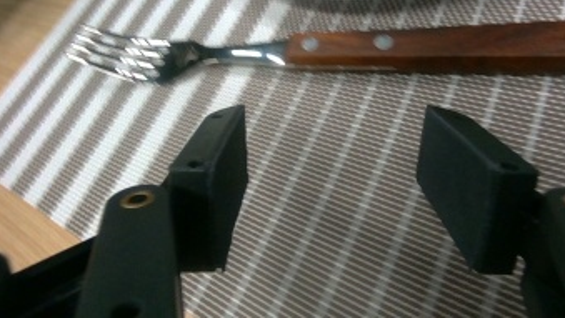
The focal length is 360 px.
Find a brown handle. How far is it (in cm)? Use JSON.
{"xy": [527, 47], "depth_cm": 10.7}
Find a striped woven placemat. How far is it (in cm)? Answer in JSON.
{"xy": [344, 253], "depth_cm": 10.7}
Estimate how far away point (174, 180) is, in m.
0.07
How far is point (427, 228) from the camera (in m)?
0.10
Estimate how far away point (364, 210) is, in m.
0.11
